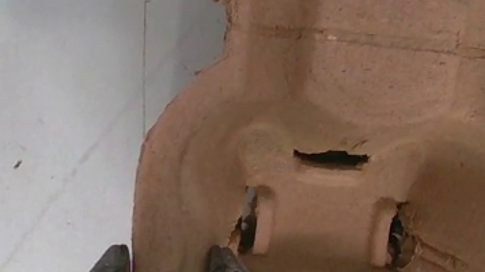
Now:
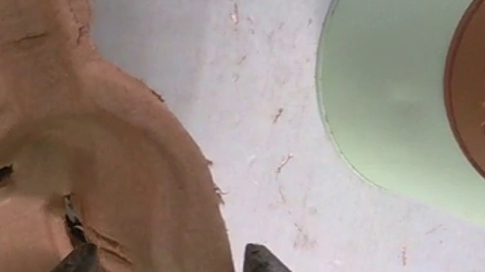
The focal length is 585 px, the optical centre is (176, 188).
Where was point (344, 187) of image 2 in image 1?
out of view
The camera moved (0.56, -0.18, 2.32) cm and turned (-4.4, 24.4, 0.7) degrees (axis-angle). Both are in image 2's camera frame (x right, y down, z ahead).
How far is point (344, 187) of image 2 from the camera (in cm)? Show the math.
Match in image 1: out of view, so can't triangulate
Depth by eye ≈ 23.0 cm
